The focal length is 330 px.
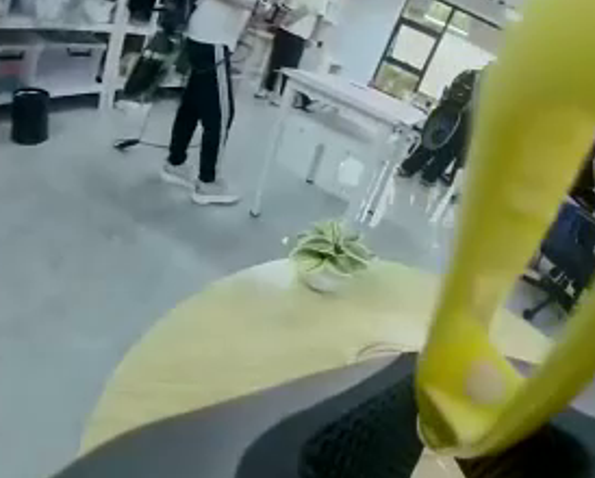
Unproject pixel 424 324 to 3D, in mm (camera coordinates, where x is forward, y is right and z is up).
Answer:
(390, 153, -113)

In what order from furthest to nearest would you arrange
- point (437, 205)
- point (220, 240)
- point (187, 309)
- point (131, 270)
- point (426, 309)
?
point (437, 205), point (220, 240), point (131, 270), point (426, 309), point (187, 309)

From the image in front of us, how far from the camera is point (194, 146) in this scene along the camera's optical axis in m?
2.27

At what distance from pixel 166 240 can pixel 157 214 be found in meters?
0.19

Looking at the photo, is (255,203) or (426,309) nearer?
(426,309)

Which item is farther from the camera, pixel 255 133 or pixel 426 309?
pixel 255 133

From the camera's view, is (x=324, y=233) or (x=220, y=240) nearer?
(x=324, y=233)

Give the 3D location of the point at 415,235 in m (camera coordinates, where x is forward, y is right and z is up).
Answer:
(2.179, 0.806, 0.012)

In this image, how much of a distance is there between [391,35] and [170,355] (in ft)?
15.20

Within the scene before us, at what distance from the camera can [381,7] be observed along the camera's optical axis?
3658 millimetres

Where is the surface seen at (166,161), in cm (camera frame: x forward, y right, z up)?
(199.8, -79.4, 43.4)

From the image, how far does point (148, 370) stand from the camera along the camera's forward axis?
275mm

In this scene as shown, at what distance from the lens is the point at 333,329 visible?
35.6 cm

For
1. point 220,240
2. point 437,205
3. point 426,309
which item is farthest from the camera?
point 437,205

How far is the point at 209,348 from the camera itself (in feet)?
1.01

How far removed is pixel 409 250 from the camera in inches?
78.73

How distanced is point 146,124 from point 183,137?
26.38 inches

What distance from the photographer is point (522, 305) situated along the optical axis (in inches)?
68.99

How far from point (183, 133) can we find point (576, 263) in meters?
2.42

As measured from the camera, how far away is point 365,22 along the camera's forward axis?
151.57 inches

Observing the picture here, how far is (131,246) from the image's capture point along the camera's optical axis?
4.668 feet

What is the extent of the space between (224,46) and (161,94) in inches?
63.76

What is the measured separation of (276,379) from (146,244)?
132.0 cm
